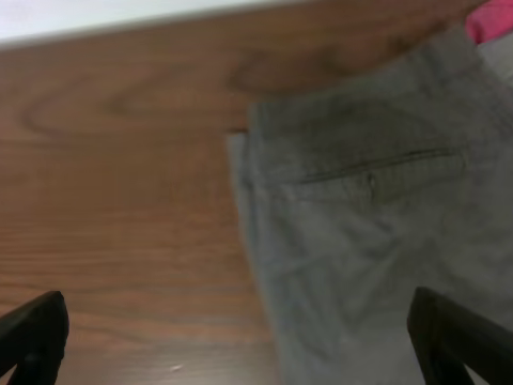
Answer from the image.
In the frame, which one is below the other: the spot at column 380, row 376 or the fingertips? The spot at column 380, row 376.
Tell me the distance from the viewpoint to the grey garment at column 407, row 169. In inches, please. 12 inches.
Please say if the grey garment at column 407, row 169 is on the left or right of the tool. Right.
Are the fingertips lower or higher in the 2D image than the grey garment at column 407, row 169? Lower.
